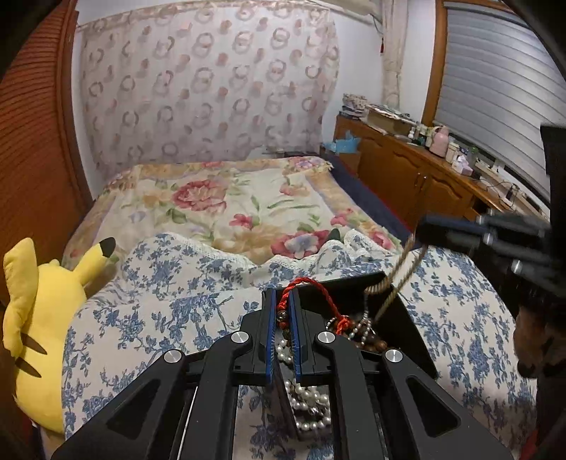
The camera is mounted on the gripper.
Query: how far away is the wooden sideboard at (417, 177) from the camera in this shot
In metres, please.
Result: about 1.232 m
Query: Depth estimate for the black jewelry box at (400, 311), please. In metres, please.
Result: about 0.182 m
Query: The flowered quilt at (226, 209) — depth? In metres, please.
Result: about 0.856 m
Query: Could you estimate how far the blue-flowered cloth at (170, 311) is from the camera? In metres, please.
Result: about 0.210 m
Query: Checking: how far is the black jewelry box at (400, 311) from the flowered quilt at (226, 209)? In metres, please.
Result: about 0.781 m
